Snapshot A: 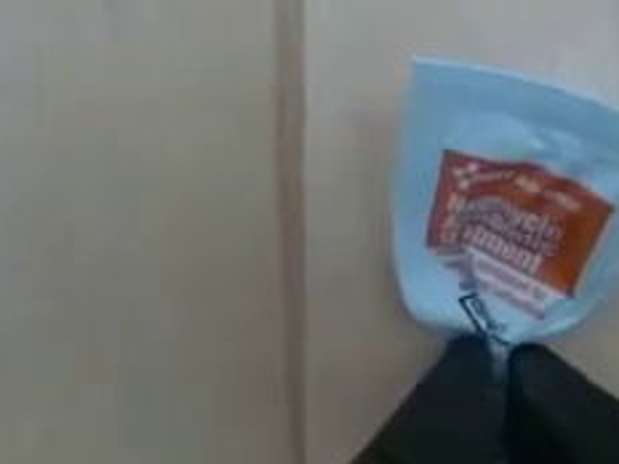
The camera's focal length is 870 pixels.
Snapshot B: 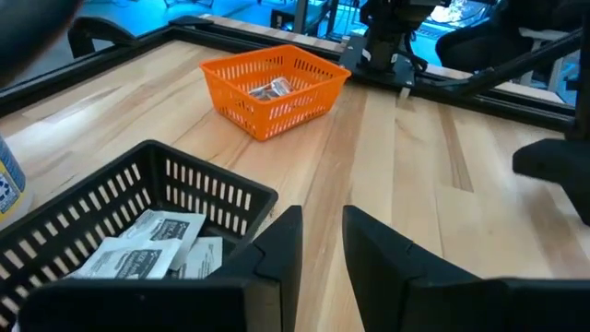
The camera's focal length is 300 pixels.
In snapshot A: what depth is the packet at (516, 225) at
0.098 metres
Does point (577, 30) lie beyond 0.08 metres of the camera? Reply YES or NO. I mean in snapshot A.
YES
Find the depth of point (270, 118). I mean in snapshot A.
0.104 metres
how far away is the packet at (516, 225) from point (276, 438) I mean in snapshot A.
0.038 metres
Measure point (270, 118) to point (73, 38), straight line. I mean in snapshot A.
0.025 metres
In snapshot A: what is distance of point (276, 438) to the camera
0.105 metres
